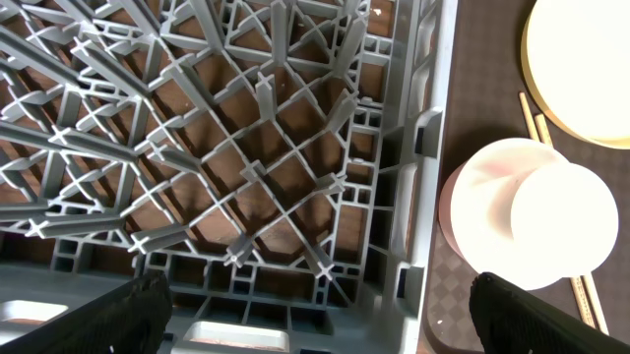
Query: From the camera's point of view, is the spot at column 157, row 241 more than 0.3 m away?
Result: no
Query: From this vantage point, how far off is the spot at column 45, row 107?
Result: 0.259 m
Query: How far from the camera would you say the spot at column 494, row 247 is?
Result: 0.241 m
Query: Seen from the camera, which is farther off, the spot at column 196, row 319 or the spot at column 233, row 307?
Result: the spot at column 233, row 307
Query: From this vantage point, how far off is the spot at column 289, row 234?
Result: 0.275 m
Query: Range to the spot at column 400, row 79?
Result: 0.257 m
